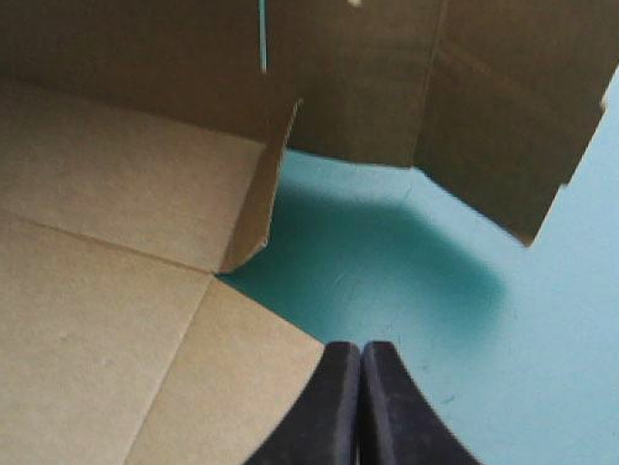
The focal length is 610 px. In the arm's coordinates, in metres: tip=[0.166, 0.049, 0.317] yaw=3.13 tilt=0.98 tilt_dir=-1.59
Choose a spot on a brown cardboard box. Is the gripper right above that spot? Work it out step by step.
Brown cardboard box: at (124, 122)
Where the gripper would land: below the picture
Error right in the picture: about -0.161 m
Error up in the picture: about 0.263 m
Picture right, in the arm's axes = (cos(yaw), sin(yaw)) = (cos(3.13), sin(3.13)) = (-1.000, 0.012)
Picture up, in the arm's axes = (-sin(yaw), cos(yaw)) = (-0.012, -1.000)
Move = error right * picture right + error up * picture up = -0.161 * (-1.000, 0.012) + 0.263 * (-0.012, -1.000) = (0.158, -0.265) m
Target = tip + move = (0.166, 0.049) + (0.158, -0.265) = (0.324, -0.216) m
Length of the move = sqrt(0.158^2 + (-0.265)^2) = 0.309 m
Lined up (within 0.02 m)? 0.309 >= 0.02, so no
